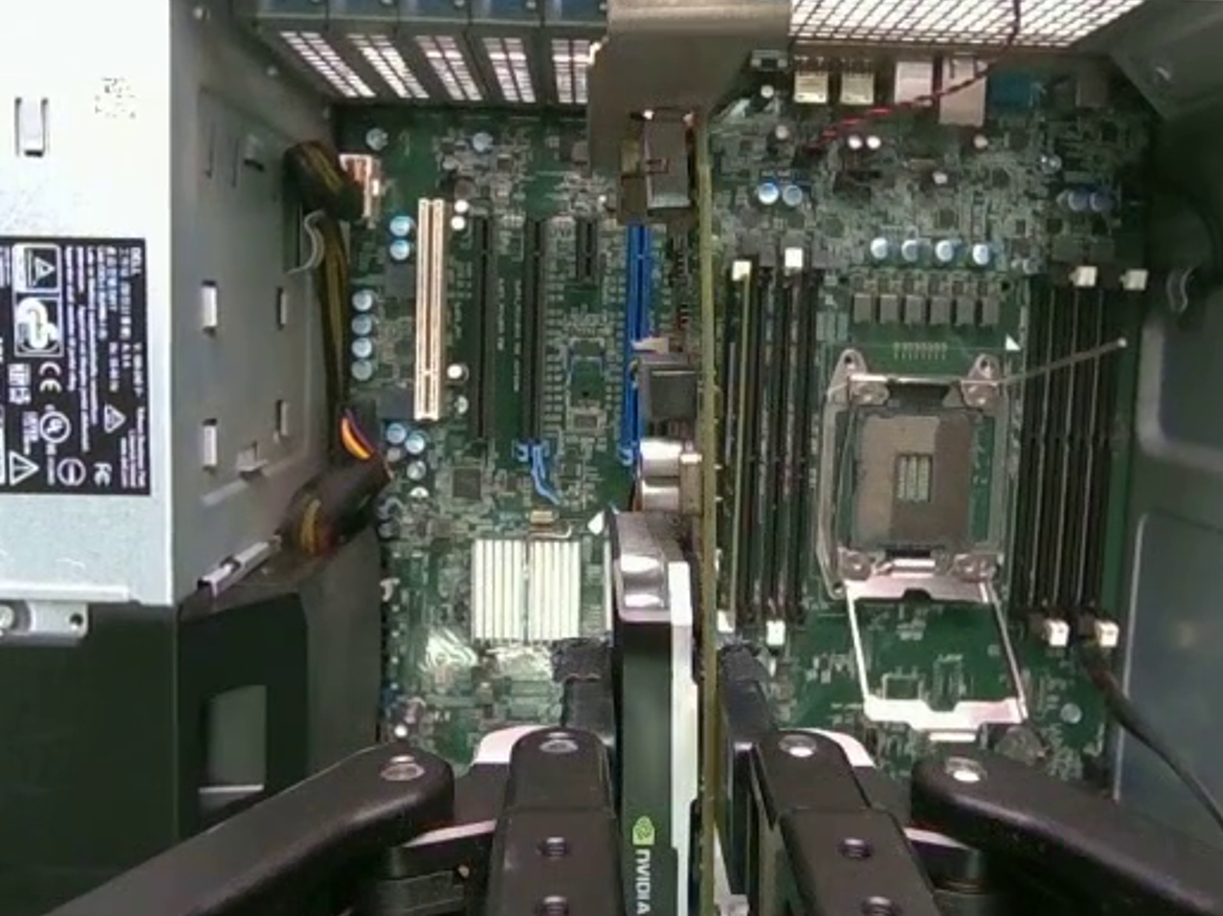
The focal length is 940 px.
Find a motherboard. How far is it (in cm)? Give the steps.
Pixel: (905, 248)
Endpoints: (374, 413), (1128, 425)
Size in the image = √((1128 - 374)² + (425 - 413)²) = 754 px
Actual size ≈ 30.9 cm
Distance = focal length · actual size / size in the image = 940 · 30.9 / 754 = 38.5 cm
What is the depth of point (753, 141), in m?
0.375
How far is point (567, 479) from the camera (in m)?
0.383
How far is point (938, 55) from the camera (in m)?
0.345
